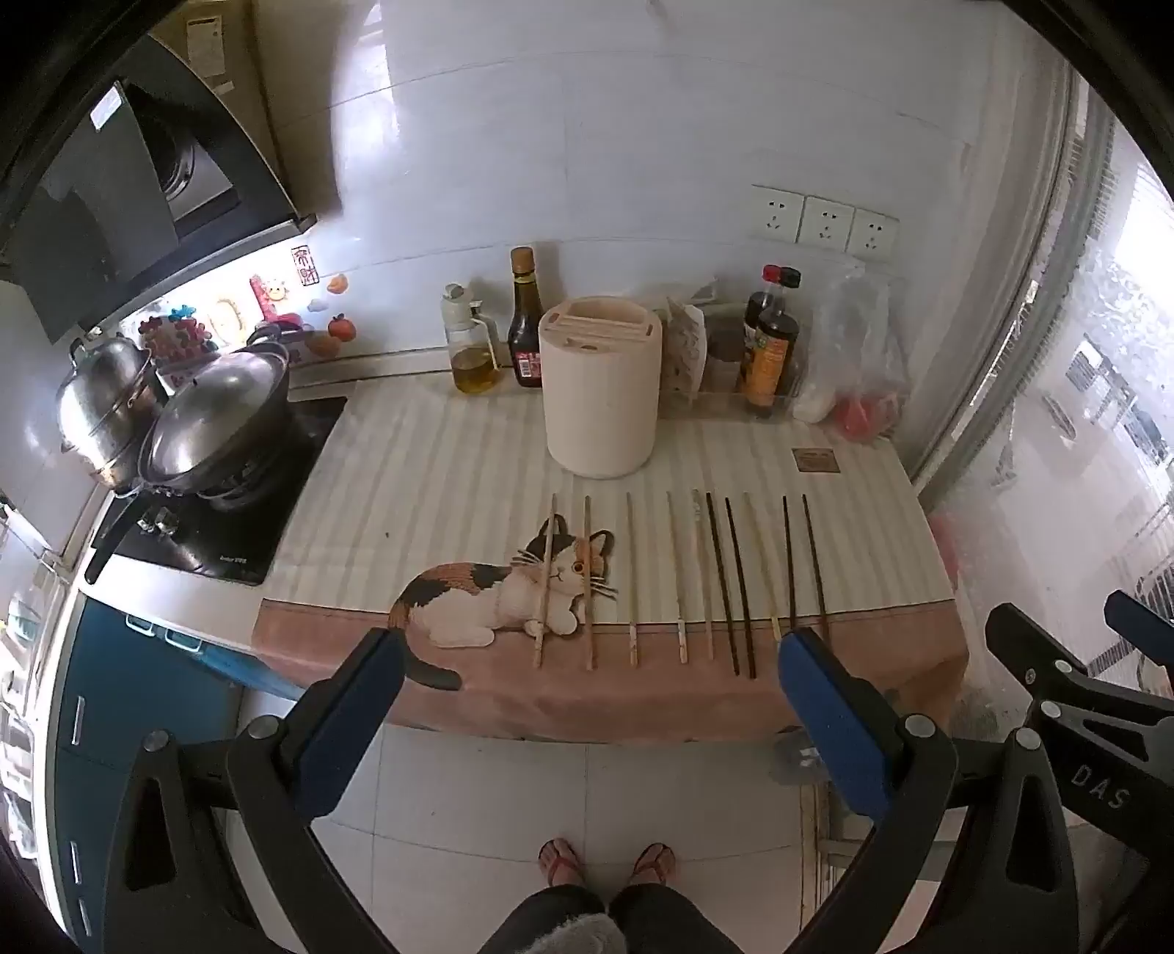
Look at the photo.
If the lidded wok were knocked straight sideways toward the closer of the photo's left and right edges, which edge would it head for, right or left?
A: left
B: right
A: left
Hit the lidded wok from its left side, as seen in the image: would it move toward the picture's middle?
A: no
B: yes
B: yes
